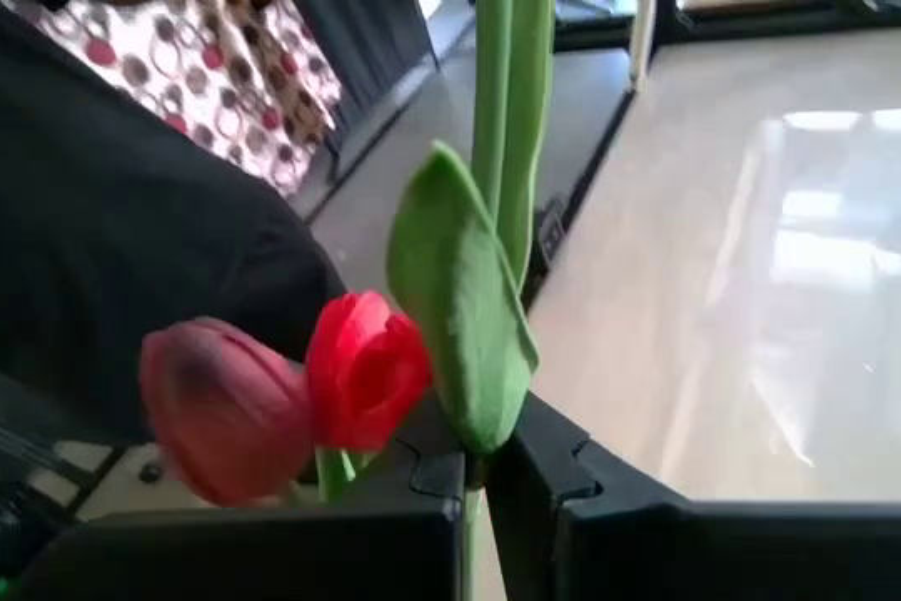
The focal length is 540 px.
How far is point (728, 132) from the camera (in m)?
0.604
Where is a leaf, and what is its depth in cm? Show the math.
Position in the image: (449, 272)
Edges: (414, 319), (511, 276)
Apparent span = sqrt((511 - 414)^2 + (319 - 276)^2) = 106 px
Physical span ≈ 1.5 cm
Distance from the camera = focal length * physical span / apparent span = 540 * 1.5 / 106 = 7.6 cm
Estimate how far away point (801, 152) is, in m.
0.547
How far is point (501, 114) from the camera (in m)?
0.079
